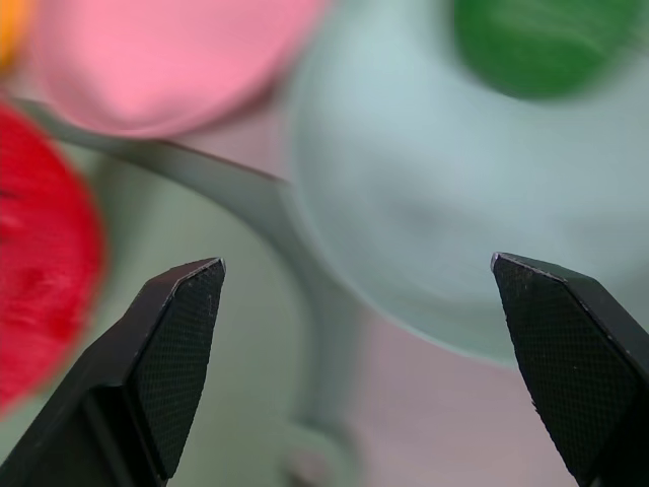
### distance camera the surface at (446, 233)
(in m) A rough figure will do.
about 0.16 m

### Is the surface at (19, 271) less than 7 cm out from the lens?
no

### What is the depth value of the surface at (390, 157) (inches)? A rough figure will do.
about 7 in

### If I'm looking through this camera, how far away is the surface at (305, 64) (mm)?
about 179 mm

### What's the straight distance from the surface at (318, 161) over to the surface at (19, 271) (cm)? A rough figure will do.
about 14 cm

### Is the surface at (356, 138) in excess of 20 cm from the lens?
no

